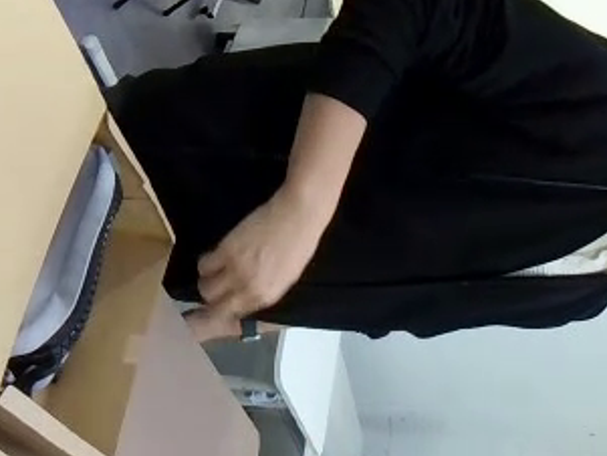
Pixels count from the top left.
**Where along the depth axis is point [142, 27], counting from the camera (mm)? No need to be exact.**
2243 millimeters.

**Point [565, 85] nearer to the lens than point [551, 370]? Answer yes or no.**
Yes.

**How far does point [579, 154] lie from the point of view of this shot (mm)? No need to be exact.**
736 millimeters.

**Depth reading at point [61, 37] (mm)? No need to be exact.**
476 millimeters.

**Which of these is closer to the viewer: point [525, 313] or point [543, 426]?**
Point [525, 313].

